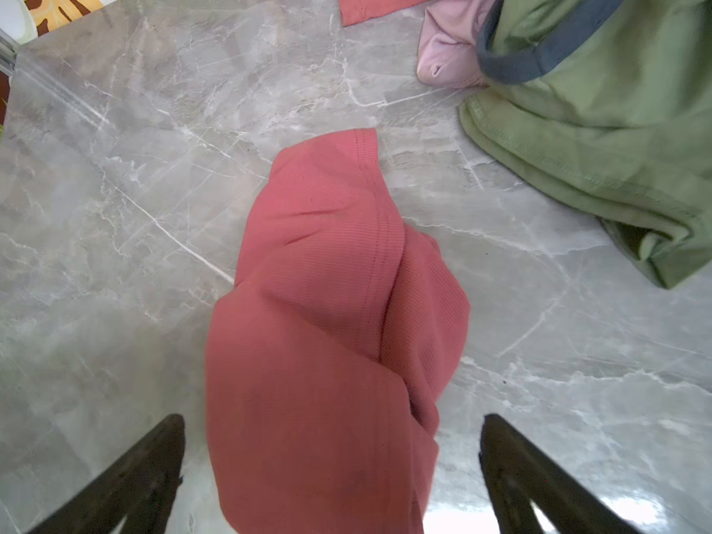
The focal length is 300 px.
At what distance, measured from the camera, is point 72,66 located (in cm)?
37.5

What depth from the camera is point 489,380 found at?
211 millimetres

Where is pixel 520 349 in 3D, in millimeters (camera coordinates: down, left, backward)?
(52, -110, -213)

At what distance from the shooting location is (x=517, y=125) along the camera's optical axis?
216 millimetres

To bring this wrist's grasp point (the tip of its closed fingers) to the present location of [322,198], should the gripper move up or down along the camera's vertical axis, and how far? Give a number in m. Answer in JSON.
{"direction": "up", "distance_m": 0.094}

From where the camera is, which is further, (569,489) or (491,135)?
(491,135)

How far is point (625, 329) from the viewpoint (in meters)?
0.207

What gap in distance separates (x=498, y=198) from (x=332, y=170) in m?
0.129

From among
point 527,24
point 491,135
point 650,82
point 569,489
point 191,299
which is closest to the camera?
point 569,489

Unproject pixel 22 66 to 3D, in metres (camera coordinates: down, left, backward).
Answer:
(-0.275, 0.491, -0.397)

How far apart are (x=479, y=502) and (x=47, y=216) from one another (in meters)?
0.490

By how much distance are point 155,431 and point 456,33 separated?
323 millimetres

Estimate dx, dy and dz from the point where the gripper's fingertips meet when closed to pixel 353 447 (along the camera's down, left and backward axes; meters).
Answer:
(0.031, -0.007, -0.051)

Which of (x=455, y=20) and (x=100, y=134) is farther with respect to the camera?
(x=100, y=134)

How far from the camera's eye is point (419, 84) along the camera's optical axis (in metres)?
0.276

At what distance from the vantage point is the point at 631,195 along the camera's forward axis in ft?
0.618

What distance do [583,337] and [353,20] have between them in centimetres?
32.8

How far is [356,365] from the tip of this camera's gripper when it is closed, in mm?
66

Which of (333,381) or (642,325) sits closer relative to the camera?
(333,381)

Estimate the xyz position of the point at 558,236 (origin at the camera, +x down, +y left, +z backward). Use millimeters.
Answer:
(-20, -143, -227)

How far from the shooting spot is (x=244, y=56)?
323 mm

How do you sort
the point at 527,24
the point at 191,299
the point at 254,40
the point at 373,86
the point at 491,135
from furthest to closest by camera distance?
the point at 254,40
the point at 373,86
the point at 191,299
the point at 491,135
the point at 527,24

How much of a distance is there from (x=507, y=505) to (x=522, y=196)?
206 mm

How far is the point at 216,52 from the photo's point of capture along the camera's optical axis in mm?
332

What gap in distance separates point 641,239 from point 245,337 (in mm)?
254

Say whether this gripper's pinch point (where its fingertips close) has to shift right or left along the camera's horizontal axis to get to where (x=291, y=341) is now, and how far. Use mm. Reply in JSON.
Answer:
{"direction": "left", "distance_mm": 28}

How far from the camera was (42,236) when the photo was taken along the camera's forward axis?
1.017 feet
